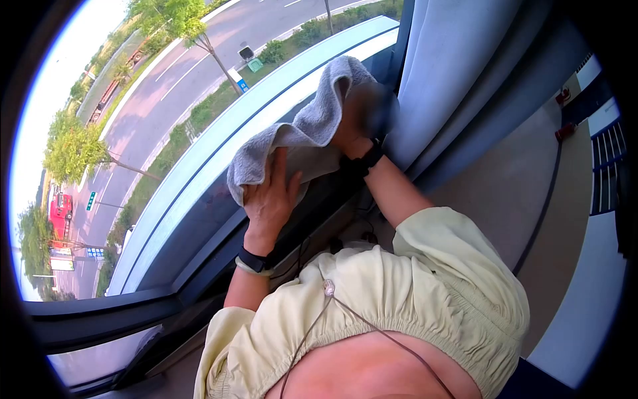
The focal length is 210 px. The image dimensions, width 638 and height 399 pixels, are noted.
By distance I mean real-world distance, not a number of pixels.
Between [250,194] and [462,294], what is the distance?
0.315 metres

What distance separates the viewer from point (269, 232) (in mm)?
334

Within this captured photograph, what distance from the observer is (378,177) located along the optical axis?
0.352m

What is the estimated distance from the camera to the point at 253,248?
336 mm

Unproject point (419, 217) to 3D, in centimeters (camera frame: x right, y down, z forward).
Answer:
(15.1, 1.7, 28.6)

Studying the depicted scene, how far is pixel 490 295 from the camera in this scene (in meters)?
0.120

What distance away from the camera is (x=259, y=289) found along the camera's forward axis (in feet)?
1.121

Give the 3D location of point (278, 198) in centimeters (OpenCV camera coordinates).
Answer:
(-6.6, -1.3, 31.7)

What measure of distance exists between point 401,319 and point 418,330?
0.021 m

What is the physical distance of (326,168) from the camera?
408 mm

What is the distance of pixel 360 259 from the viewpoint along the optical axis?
236 mm

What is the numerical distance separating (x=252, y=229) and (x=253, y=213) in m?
0.028

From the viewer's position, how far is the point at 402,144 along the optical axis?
0.329m

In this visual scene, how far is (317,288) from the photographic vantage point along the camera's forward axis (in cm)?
25.4

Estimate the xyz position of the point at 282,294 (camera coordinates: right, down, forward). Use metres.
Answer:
(-0.047, 0.109, 0.233)
